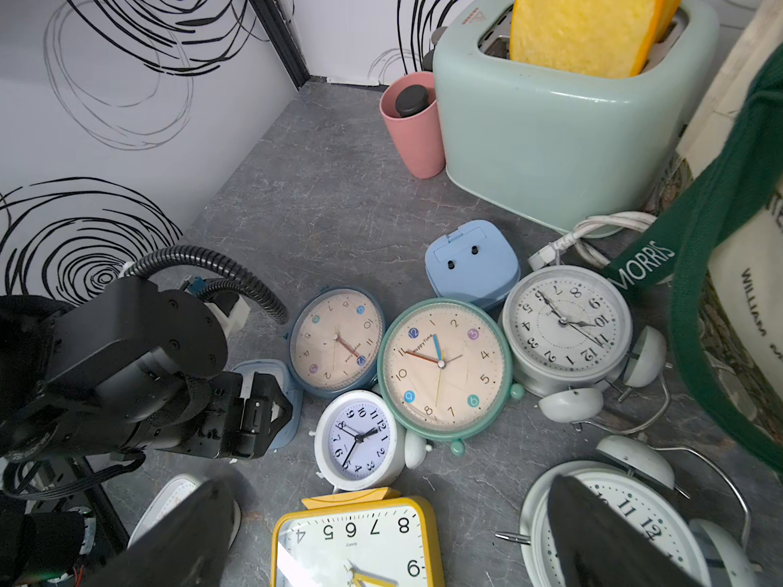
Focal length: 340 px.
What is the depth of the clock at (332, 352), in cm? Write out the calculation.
Physical size ≈ 12.5 cm
Edges: (324, 397), (346, 287)
Size in the image = √((346 - 324)² + (397 - 287)²) = 112 px
Distance from the camera = focal length · physical size / size in the image = 340 · 12.5 / 112 = 37.9 cm
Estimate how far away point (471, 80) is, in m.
0.31
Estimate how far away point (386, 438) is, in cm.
32.8
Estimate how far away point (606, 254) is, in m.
0.36
